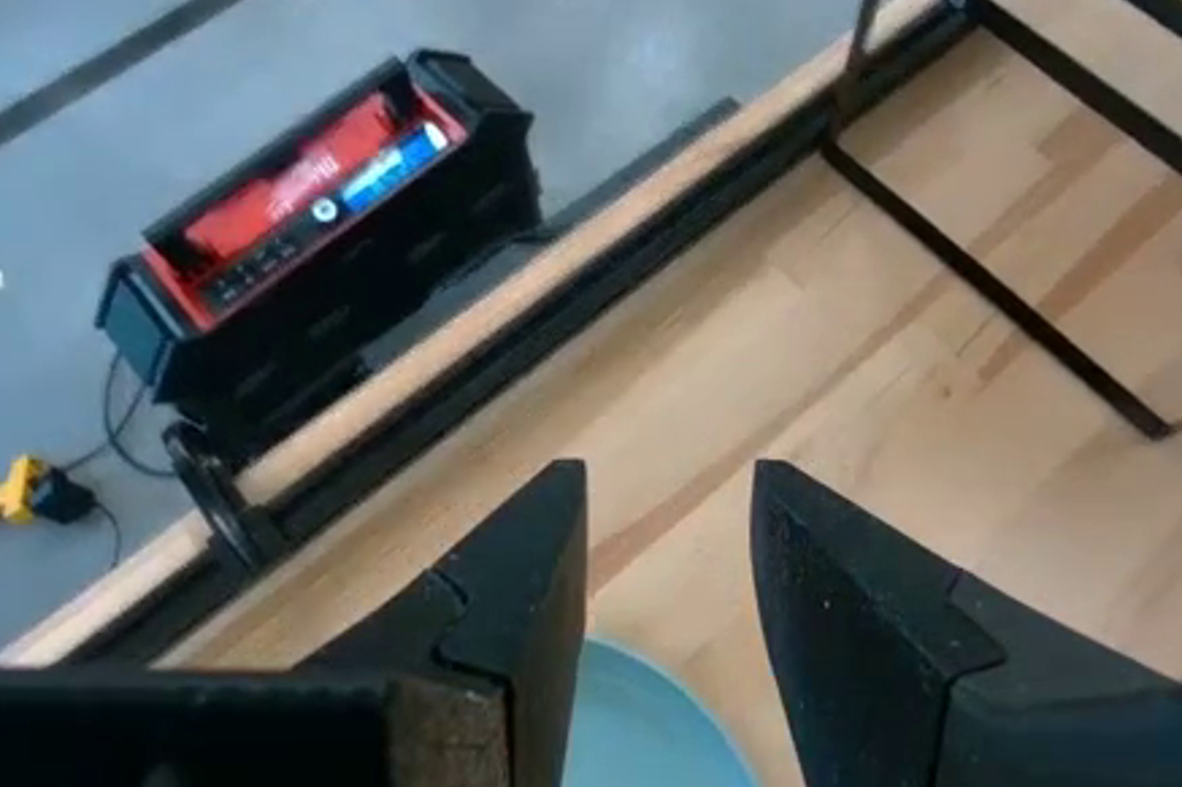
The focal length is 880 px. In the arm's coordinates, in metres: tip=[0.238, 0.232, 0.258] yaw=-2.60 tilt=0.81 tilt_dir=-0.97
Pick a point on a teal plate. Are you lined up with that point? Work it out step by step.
Teal plate: at (658, 772)
Going straight down, the gripper lands at: (671, 691)
Gap right in the picture ≈ -0.006 m
Gap up in the picture ≈ -0.028 m
Picture right, in the arm's axes = (cos(yaw), sin(yaw)) = (cos(-2.60), sin(-2.60)) = (-0.857, -0.516)
Picture up, in the arm's axes = (-sin(yaw), cos(yaw)) = (0.516, -0.857)
Move = gap right × picture right + gap up × picture up = -0.006 × (-0.857, -0.516) + (-0.028) × (0.516, -0.857) = (-0.009, 0.027) m
New position = tip + move = (0.238, 0.232) + (-0.009, 0.027) = (0.229, 0.259) m
Distance to move = √((-0.009)² + 0.027²) = 0.028 m
Lined up (within 0.02 m)? 0.028 ≥ 0.02, so no
